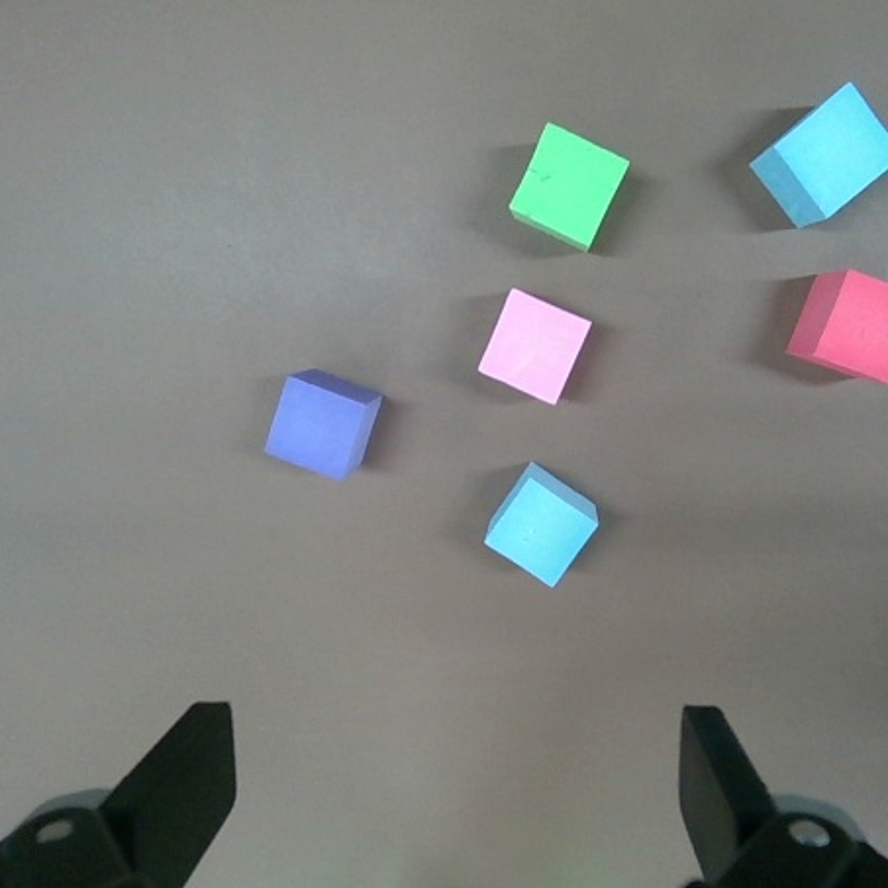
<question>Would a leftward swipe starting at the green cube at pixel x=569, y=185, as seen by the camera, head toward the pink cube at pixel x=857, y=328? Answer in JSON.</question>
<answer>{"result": "no"}</answer>
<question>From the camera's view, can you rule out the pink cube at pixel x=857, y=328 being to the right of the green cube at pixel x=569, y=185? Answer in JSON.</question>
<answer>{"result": "no"}</answer>
